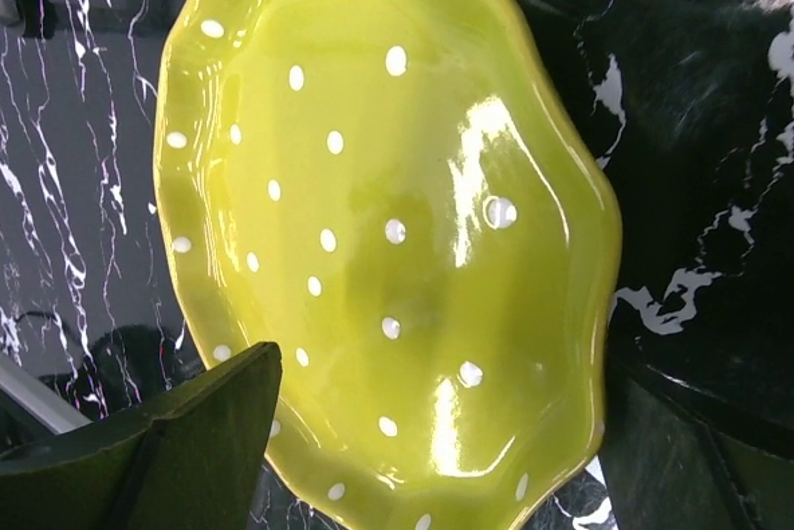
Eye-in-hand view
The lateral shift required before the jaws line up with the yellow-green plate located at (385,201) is 13 mm to the left.
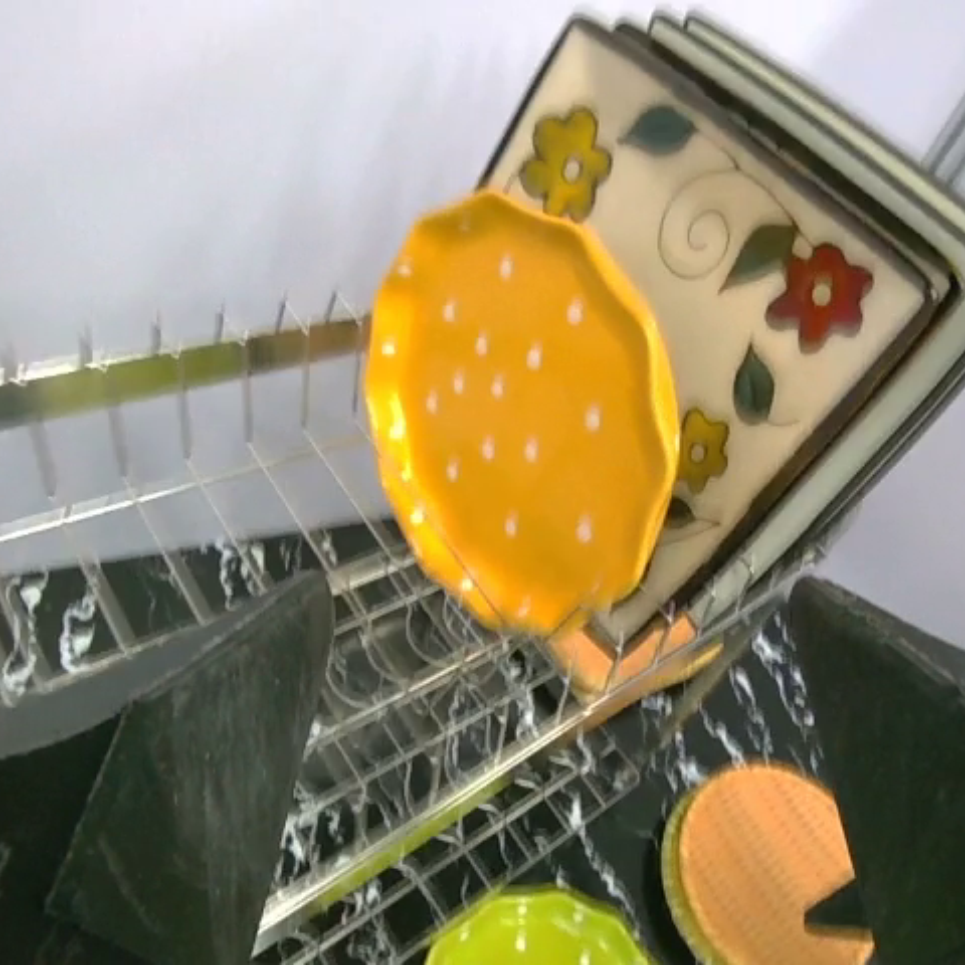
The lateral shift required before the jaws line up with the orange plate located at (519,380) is 25 mm to the left.
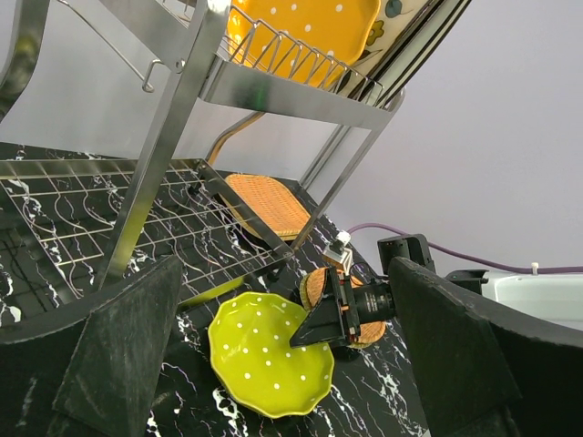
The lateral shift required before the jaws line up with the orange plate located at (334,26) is 47 mm to the right.
